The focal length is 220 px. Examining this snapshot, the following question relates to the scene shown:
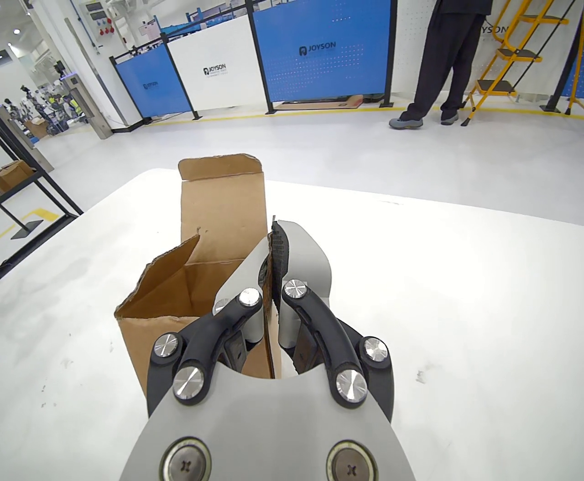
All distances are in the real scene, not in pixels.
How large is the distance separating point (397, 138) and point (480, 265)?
1.90 metres

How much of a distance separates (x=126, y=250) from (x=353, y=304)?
0.37 meters

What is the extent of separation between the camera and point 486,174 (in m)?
1.23

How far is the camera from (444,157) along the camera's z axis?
142.7 cm

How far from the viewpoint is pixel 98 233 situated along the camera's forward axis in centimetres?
43.8

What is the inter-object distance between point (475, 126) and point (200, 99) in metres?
3.23

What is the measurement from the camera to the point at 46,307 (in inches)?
13.02

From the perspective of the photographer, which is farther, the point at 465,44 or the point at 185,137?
the point at 185,137

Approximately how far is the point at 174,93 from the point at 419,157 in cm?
333.3

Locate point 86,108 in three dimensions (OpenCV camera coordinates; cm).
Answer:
(-286.6, -204.0, 328.5)

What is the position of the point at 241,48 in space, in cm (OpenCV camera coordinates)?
(-36.2, -219.3, 241.3)

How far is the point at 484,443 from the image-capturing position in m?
0.13

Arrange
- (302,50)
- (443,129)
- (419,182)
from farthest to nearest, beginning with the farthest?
(302,50), (443,129), (419,182)

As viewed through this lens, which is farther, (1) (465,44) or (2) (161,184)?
(1) (465,44)

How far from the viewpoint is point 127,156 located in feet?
8.98

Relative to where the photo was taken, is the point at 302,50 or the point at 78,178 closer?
the point at 302,50

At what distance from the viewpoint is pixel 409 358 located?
0.597ft

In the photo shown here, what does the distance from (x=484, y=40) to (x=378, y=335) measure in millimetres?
2750

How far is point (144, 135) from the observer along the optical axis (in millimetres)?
3266

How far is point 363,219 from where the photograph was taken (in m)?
0.30

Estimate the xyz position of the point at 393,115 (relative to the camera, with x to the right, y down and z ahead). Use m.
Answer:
(1.167, -1.212, 2.035)

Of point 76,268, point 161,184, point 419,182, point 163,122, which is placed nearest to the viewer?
point 76,268

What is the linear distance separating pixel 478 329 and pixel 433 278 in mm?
58
